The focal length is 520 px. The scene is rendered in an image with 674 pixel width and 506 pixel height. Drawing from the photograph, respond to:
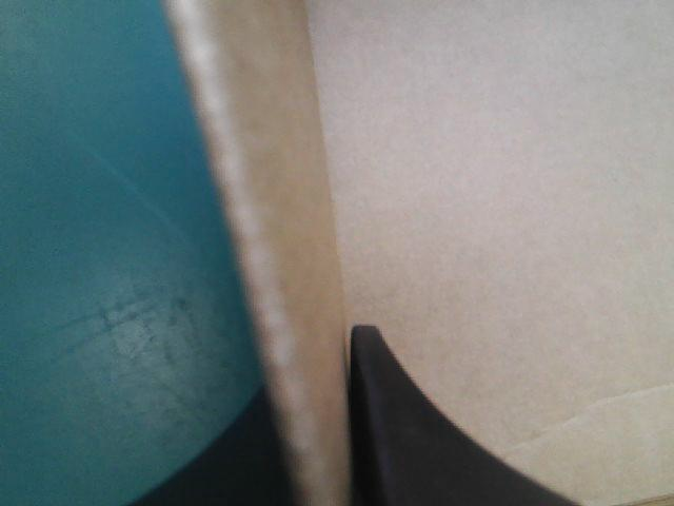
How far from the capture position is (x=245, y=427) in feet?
0.253

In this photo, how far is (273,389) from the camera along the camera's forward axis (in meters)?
0.088

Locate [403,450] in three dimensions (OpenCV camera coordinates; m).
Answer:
(0.009, 0.030, 0.070)

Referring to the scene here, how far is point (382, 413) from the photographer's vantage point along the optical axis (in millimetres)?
80

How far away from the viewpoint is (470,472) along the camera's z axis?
6.4cm

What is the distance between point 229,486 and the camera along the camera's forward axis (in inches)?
2.43

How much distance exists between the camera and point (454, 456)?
0.223ft

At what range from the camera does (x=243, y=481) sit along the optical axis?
63 mm

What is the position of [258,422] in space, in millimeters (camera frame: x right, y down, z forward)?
(-11, 29, 78)

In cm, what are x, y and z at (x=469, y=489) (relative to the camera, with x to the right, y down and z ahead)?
(1.5, 3.0, 6.0)

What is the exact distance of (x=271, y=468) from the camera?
2.59 inches

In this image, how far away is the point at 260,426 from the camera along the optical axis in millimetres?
77
